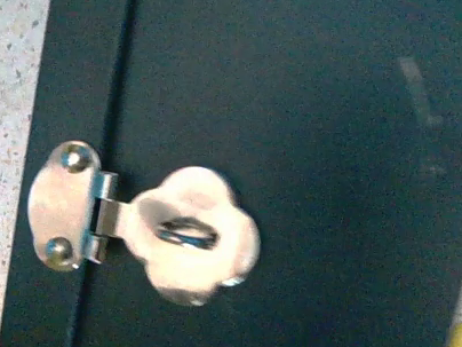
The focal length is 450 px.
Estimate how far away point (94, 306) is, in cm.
7.8
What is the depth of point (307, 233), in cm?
6.9
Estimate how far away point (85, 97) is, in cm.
7.8
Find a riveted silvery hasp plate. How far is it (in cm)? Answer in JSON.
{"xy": [61, 196], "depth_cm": 7.6}
